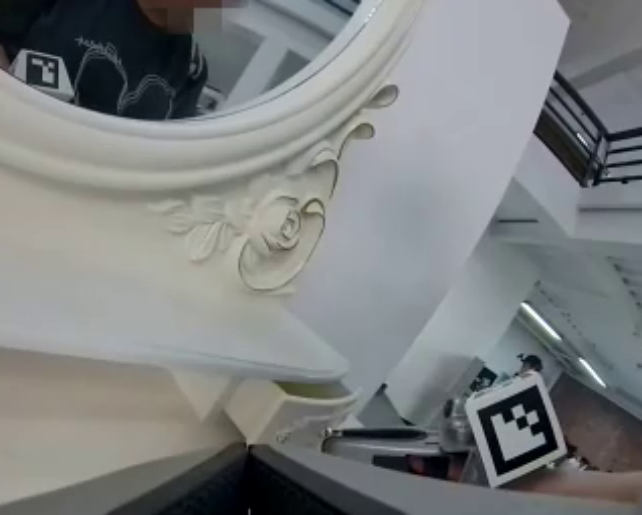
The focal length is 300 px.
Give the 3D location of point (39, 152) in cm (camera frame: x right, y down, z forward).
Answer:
(-16.6, -7.3, 13.4)

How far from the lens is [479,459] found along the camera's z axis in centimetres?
19.7

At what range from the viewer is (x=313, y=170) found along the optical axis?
0.35 meters

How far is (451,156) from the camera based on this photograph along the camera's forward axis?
0.68 meters

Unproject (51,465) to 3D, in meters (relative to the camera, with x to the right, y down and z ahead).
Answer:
(-0.151, 0.120, 0.106)

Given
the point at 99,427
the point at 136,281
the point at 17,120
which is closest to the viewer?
the point at 17,120

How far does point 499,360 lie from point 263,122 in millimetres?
4690

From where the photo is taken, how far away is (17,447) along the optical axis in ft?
0.32

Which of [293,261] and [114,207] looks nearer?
[114,207]

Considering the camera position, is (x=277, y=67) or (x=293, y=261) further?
(x=277, y=67)

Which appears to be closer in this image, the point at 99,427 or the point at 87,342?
the point at 87,342

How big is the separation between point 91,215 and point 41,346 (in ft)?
0.41

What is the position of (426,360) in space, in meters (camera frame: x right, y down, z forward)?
(1.335, 1.222, 3.660)

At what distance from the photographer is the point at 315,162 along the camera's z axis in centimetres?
33.1

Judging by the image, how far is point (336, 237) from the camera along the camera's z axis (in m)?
0.62

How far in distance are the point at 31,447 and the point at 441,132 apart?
80.1cm

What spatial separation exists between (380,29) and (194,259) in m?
0.33

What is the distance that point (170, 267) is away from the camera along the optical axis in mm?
257

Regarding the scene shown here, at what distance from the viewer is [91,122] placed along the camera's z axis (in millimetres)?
154

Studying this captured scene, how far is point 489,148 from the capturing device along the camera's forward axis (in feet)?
2.32

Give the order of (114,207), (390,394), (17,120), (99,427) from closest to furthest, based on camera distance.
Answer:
(17,120) → (99,427) → (114,207) → (390,394)

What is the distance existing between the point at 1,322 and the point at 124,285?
12.5cm

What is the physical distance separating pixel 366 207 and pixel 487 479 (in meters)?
0.52
